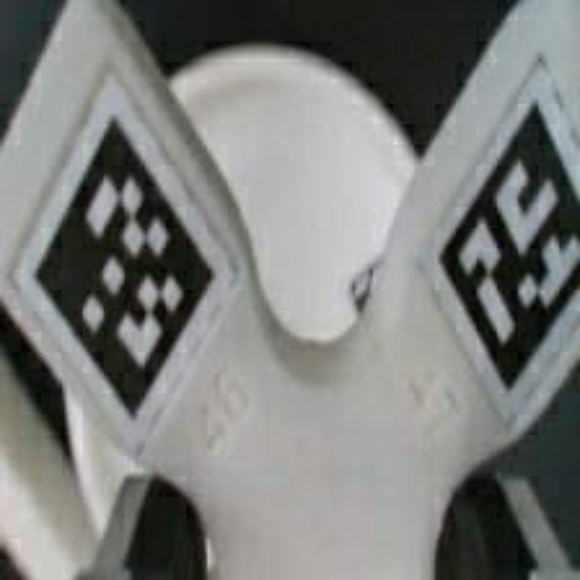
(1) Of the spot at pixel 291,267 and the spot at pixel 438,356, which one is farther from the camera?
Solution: The spot at pixel 291,267.
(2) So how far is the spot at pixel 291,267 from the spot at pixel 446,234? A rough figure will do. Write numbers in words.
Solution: Fifteen centimetres.
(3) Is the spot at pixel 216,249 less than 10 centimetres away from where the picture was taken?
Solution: Yep.
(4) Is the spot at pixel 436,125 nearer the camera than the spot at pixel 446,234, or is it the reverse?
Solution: The spot at pixel 446,234.
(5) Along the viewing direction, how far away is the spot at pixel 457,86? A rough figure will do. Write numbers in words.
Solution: Twenty centimetres.
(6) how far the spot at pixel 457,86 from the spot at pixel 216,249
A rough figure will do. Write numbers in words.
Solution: Seventeen centimetres.
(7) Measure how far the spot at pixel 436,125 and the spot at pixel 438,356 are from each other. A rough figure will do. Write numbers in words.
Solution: Fifteen centimetres.
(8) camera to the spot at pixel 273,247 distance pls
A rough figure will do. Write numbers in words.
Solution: Twenty-one centimetres.
